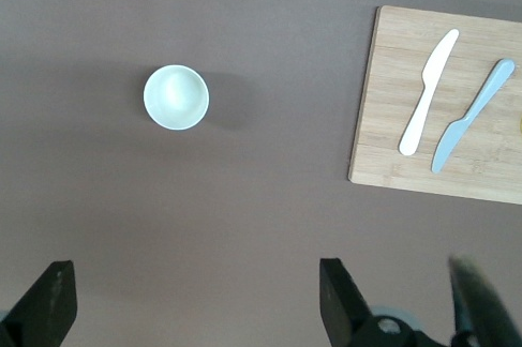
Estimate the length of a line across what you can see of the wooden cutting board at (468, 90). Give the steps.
Physical size: about 23.5 cm
Edges: (456, 195), (478, 18)
Size in pixels = sqrt((478 - 456)^2 + (195 - 18)^2) = 178 px
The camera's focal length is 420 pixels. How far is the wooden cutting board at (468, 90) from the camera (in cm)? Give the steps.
Depth = focal length * physical size / size in pixels = 420 * 23.5 / 178 = 55.4 cm
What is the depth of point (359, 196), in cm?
57.7
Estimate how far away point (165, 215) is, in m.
0.589
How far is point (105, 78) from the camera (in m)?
0.564
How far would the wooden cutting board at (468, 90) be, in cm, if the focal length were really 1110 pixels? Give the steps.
Depth = focal length * physical size / size in pixels = 1110 * 23.5 / 178 = 146.5 cm
